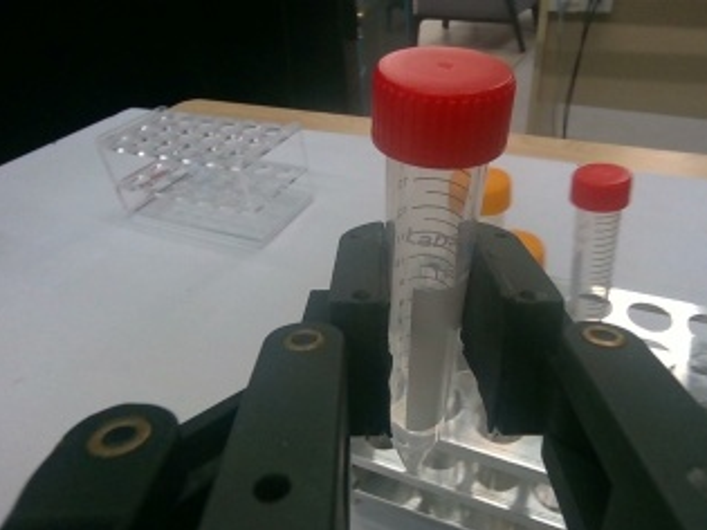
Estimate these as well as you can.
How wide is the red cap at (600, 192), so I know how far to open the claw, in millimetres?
about 20 mm
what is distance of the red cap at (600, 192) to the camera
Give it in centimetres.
about 17.2 cm
